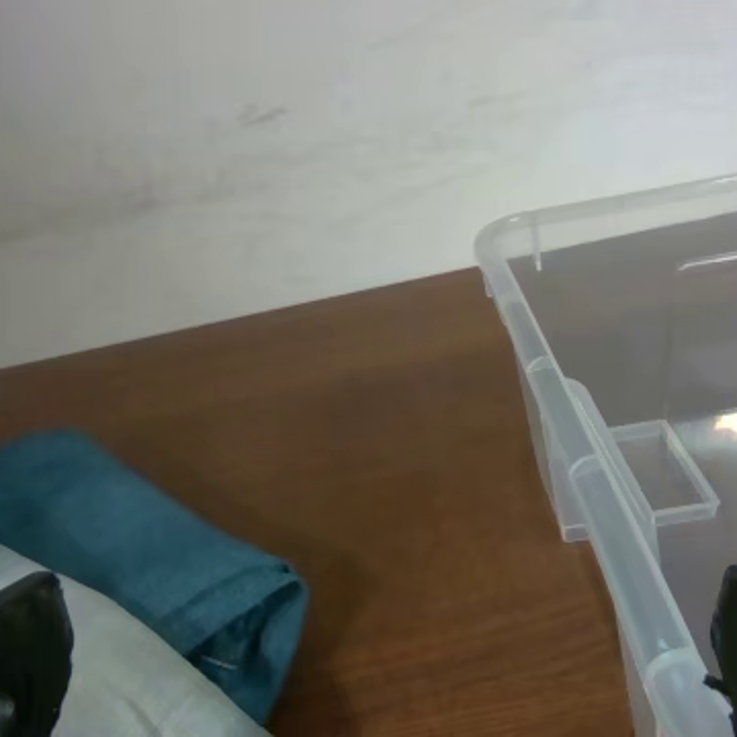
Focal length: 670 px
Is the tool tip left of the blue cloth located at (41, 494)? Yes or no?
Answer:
No
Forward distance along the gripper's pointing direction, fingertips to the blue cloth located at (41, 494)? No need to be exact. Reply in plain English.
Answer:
The gripper's remaining advance to be level with the blue cloth located at (41, 494) is 208 millimeters.
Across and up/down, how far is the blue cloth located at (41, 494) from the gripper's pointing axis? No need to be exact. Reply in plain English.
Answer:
To line the gripper up with the blue cloth located at (41, 494) in its own frame, it should move 184 millimeters left and 136 millimeters down.
